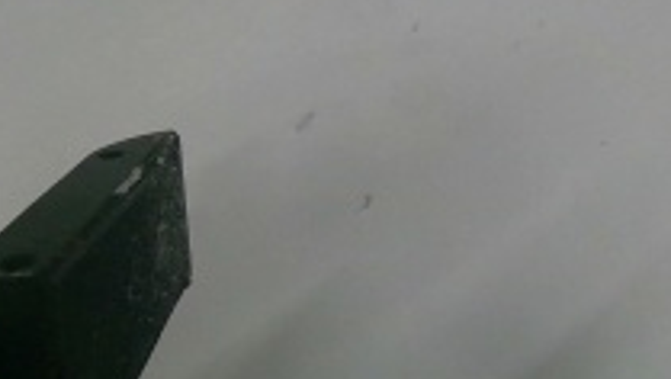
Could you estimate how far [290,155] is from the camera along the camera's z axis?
0.141 meters

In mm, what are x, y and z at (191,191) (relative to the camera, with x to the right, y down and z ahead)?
(-27, 0, 137)

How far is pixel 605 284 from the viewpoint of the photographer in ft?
0.428

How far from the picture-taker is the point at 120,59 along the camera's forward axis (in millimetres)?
151

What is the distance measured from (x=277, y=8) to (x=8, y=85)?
59 millimetres

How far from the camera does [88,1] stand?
0.159 m

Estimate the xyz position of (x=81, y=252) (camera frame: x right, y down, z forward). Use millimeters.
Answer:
(-25, 6, 71)

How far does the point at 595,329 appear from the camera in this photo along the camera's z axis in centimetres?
12.6

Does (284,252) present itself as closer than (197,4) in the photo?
Yes

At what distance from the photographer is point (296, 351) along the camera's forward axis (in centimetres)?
12.3

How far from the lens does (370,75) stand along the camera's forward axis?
0.152m

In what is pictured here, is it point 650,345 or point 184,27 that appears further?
point 184,27

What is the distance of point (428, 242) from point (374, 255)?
0.011m

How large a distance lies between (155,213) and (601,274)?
0.280ft

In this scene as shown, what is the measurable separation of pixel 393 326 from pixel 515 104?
57 millimetres

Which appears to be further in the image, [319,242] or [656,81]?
[656,81]

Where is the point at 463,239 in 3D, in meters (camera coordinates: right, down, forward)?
(0.025, 0.009, 0.134)

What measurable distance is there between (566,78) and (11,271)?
0.406 feet

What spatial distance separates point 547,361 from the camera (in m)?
0.123

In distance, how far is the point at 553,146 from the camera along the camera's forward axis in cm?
14.5

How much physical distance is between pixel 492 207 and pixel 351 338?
3.8cm
